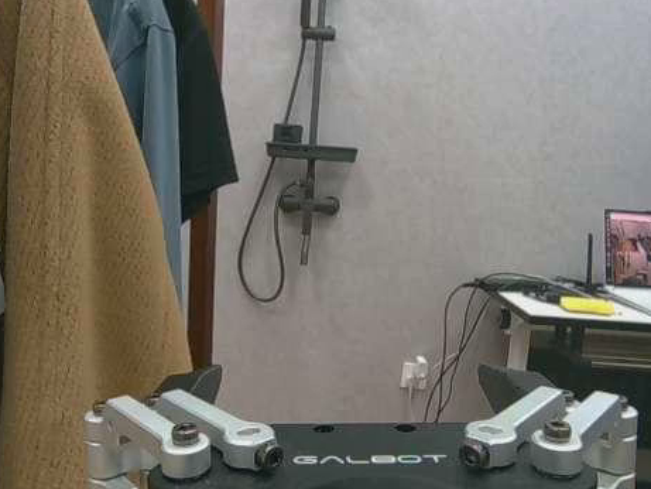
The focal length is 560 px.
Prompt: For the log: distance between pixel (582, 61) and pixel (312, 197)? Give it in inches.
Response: 38.5 inches

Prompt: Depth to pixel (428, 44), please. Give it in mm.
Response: 1792 millimetres

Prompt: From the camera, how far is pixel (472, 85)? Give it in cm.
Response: 180.6 centimetres

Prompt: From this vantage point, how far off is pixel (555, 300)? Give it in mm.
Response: 1492 millimetres

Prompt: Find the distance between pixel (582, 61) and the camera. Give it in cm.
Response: 179.4 centimetres

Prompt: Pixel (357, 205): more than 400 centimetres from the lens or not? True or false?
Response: false

